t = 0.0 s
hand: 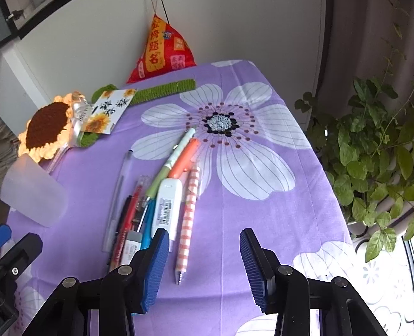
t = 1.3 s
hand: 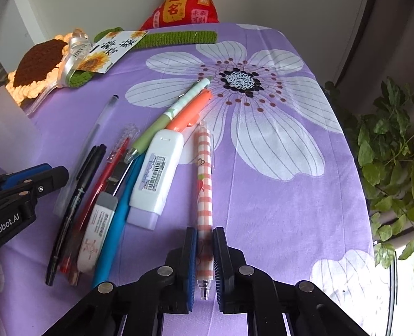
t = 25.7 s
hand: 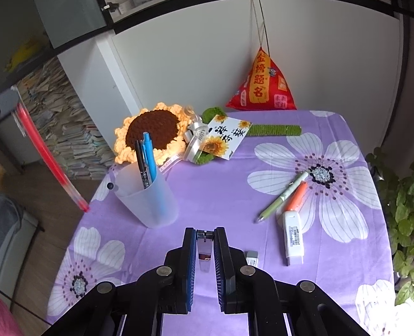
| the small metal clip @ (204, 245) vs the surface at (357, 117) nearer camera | the small metal clip @ (204, 245) |
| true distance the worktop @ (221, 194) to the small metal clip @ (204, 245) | 21 centimeters |
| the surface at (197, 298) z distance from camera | 22 centimeters |
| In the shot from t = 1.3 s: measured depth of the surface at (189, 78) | 22 centimeters |
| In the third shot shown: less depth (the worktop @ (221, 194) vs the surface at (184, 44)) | the worktop @ (221, 194) |
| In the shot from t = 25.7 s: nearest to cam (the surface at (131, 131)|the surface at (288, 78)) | the surface at (131, 131) |
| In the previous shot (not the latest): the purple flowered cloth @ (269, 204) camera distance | 14 centimeters |
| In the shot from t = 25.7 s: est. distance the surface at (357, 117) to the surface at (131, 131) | 80 centimeters |
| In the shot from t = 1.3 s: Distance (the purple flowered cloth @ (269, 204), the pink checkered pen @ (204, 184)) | 5 centimeters |
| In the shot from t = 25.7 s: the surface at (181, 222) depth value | 31 centimeters |
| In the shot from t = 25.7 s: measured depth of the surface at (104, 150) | 107 centimeters |
